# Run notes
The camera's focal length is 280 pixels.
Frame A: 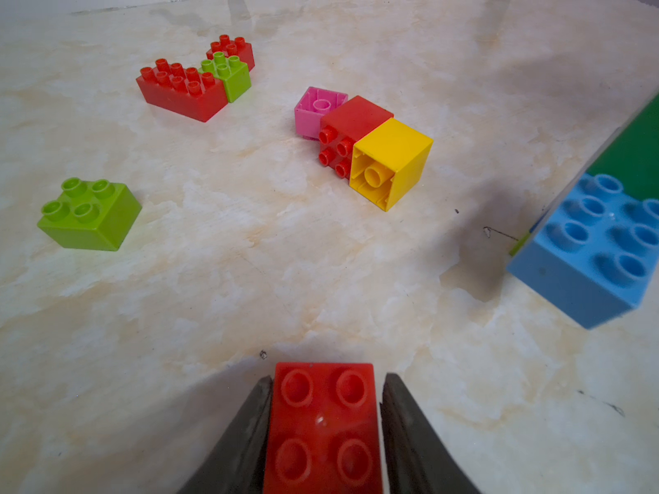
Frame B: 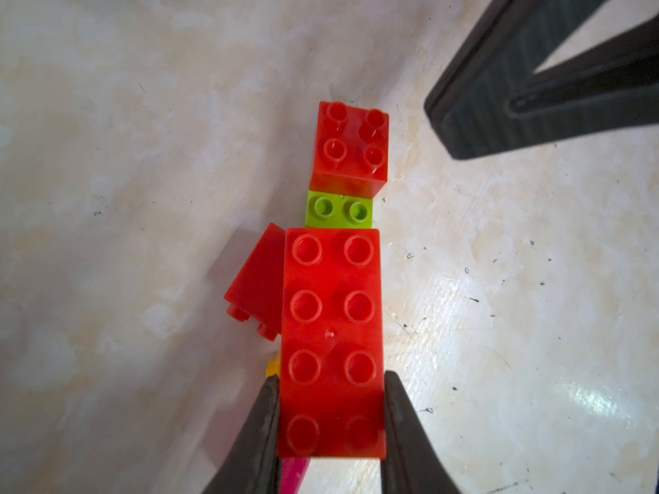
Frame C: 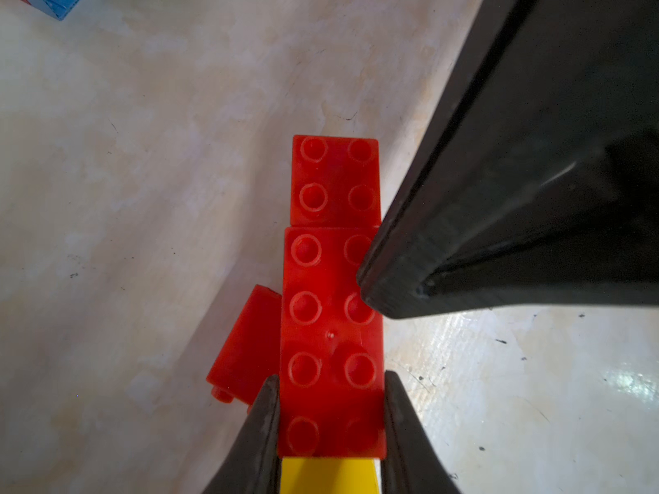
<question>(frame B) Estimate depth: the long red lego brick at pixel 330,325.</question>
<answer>Approximately 8.5 centimetres.</answer>
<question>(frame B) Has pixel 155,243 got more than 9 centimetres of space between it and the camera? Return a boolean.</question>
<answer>True</answer>
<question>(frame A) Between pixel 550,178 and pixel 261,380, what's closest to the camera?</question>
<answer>It's pixel 261,380.</answer>
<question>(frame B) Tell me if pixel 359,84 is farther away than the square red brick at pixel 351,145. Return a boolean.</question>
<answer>True</answer>
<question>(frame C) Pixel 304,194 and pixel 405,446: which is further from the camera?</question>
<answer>Pixel 304,194 is deeper.</answer>
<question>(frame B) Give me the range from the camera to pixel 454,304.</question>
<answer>17.3 centimetres from the camera.</answer>
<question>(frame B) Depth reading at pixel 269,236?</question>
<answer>The depth is 12.9 centimetres.</answer>
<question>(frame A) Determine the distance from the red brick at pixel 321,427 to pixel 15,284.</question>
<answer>Roughly 16.9 centimetres.</answer>
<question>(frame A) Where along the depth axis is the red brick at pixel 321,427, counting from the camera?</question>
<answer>Close to 7.9 centimetres.</answer>
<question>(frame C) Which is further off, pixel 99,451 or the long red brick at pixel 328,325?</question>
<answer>Pixel 99,451 is further.</answer>
